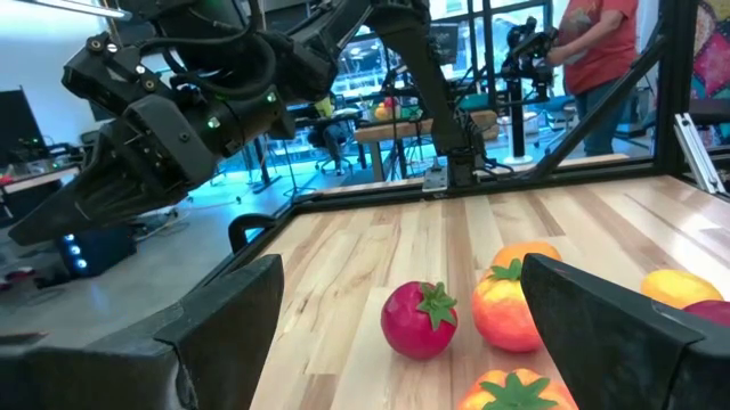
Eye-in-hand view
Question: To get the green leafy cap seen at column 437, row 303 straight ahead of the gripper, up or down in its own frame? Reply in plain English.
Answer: In the gripper's own frame, the vertical direction toward the green leafy cap seen at column 437, row 303 is down.

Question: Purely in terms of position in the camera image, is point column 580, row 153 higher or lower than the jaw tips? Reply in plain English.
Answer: In the camera image, point column 580, row 153 appears higher than the jaw tips.

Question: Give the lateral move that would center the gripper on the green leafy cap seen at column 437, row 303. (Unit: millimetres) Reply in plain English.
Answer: Compared with the fingertips, the green leafy cap seen at column 437, row 303 sits off to the side by 49 millimetres to the right.

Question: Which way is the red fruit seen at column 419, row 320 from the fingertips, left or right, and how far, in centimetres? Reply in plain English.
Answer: The left/right gap between the gripper fingers and the red fruit seen at column 419, row 320 measures 3.2 centimetres to the right.

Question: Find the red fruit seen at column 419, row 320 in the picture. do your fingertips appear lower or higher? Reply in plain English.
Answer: The fingertips are higher in the picture.

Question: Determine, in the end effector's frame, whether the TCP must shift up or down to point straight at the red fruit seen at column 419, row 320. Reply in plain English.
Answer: In the end effector's frame, the vertical direction toward the red fruit seen at column 419, row 320 is down.

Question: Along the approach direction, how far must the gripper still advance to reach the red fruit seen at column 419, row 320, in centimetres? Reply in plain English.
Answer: Along the gripper's pointing direction, the red fruit seen at column 419, row 320 lies ahead of the fingertips by 16.4 centimetres.

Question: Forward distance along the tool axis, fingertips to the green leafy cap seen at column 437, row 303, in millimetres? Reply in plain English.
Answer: Only counting the approach direction, the green leafy cap seen at column 437, row 303 is forward of the fingertip plane by 179 millimetres.

